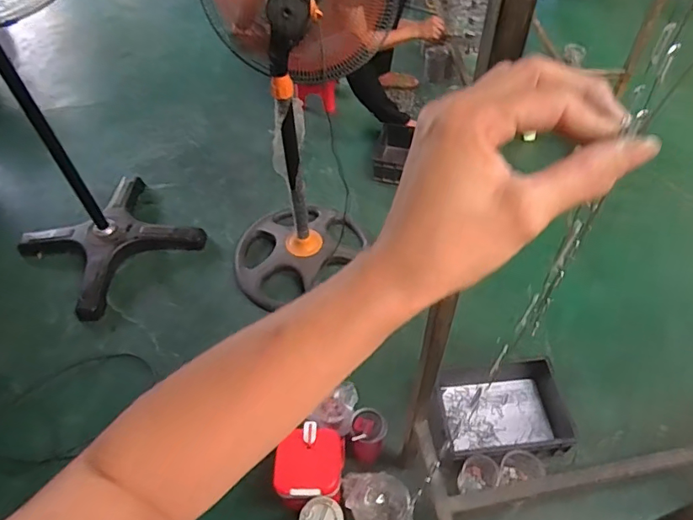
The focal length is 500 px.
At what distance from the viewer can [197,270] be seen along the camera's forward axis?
5.746ft

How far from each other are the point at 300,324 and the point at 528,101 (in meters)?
0.137

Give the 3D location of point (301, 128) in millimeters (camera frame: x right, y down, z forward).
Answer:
(-123, -368, 1401)

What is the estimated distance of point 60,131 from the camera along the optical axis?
2.350m

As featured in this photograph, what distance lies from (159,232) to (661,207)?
6.615 feet

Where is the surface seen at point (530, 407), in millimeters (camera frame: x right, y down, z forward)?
(525, 421, 1397)

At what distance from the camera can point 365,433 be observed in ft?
3.952

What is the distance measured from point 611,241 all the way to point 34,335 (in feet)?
6.741

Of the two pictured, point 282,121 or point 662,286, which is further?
point 662,286

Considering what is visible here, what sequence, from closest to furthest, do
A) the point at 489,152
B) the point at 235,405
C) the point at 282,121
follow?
1. the point at 489,152
2. the point at 235,405
3. the point at 282,121

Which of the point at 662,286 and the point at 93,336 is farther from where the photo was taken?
the point at 662,286

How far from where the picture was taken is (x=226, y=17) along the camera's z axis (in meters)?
2.492

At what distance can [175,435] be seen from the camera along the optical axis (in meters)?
0.258

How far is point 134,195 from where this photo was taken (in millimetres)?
1931

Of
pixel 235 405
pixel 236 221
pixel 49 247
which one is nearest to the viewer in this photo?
pixel 235 405

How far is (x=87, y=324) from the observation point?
5.220ft

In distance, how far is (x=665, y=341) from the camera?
1.696 metres

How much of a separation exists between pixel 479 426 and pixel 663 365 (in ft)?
2.353

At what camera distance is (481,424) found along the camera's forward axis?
4.513 ft

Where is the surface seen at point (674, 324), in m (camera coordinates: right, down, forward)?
(1.215, 0.237, 1.787)

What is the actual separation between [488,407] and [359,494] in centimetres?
48.0

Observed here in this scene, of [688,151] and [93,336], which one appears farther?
[688,151]

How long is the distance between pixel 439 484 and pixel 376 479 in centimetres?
24.6
